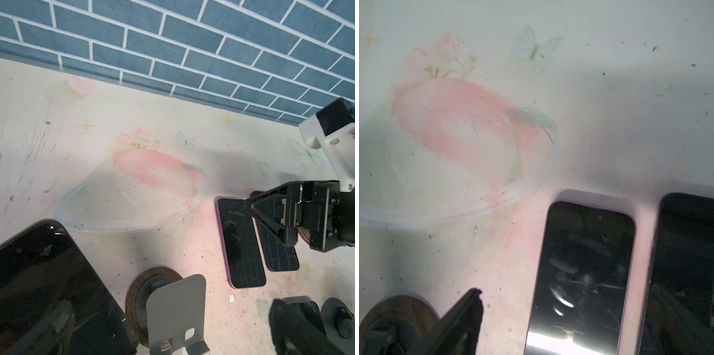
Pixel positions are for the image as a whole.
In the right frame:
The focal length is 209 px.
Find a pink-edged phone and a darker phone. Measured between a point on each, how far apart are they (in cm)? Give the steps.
Pink-edged phone: pixel (582, 273), depth ≈ 16.5 cm
Darker phone: pixel (710, 273), depth ≈ 15.2 cm
Offset in the image plane ≈ 9.2 cm
Depth offset = 16.5 - 15.2 = 1.3 cm
Straight-line distance = sqrt(offset in the image plane^2 + depth offset^2) = sqrt(9.2^2 + 1.3^2) = 9.3 cm
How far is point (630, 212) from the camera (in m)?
0.172
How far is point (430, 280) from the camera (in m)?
0.195
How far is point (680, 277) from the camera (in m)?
0.155
